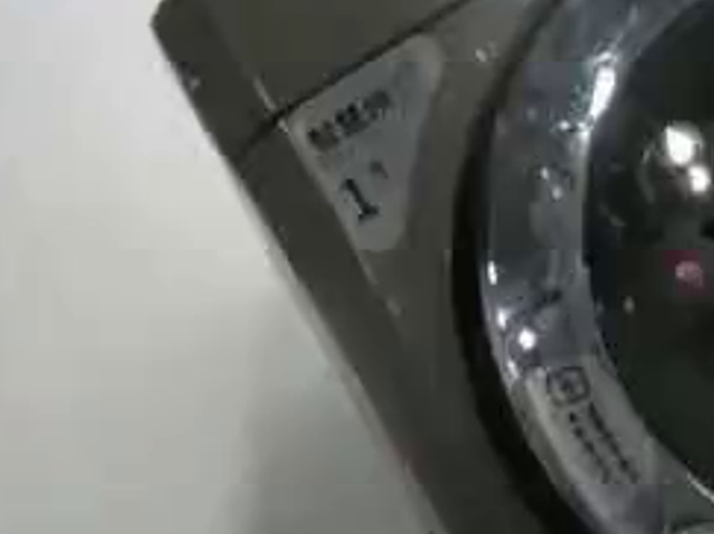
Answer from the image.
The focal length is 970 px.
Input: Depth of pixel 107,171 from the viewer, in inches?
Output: about 59.3in
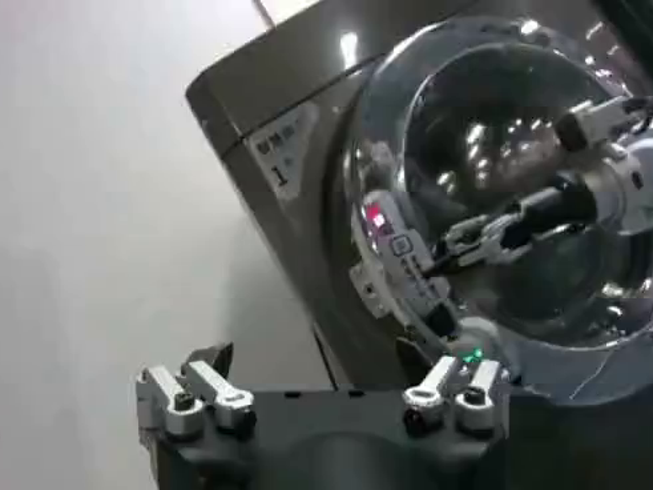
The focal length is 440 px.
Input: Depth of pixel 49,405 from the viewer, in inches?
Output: about 53.8in
